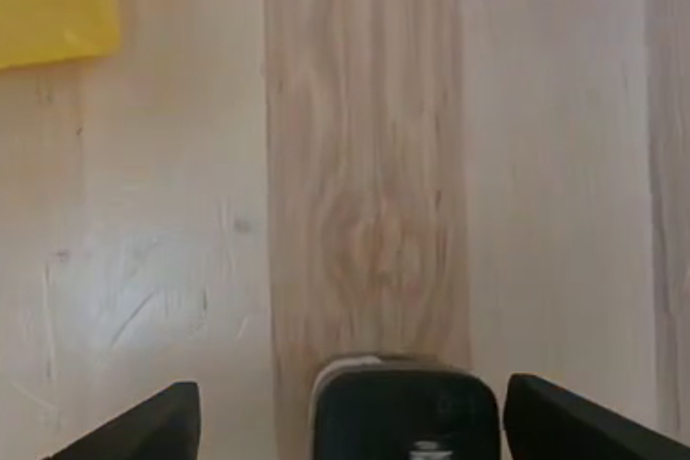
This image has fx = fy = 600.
the black block depth: 11 centimetres
